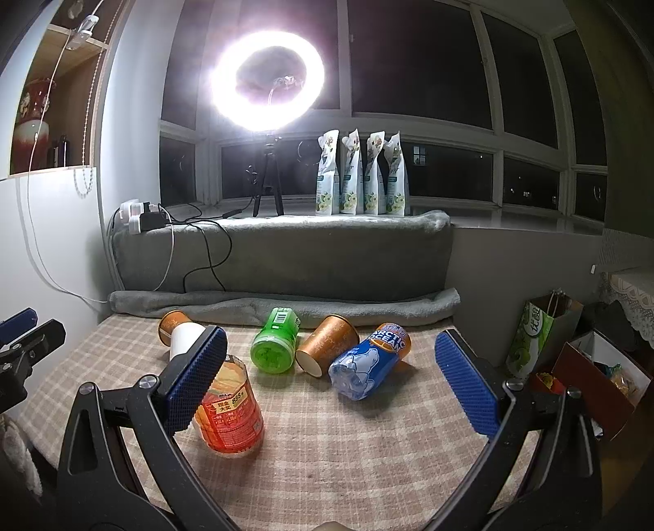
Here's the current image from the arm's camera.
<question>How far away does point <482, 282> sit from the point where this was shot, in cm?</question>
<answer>49.5 centimetres</answer>
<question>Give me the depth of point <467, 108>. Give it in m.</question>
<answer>1.053 metres</answer>
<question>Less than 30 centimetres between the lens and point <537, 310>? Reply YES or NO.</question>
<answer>NO</answer>
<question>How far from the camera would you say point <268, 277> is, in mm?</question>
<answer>492 millimetres</answer>
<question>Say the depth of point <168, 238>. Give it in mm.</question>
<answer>473 millimetres</answer>
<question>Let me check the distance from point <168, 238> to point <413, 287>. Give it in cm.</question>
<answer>53.9 centimetres</answer>
